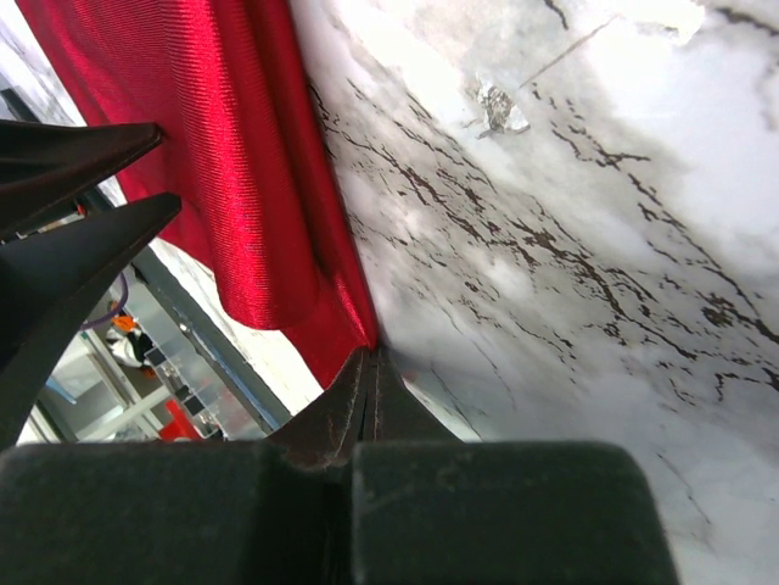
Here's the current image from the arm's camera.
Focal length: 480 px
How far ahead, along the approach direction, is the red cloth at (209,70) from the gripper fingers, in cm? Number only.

1.2

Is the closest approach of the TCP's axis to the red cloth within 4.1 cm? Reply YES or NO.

NO

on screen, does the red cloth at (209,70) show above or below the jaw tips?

above

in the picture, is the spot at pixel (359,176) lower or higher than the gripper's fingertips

higher

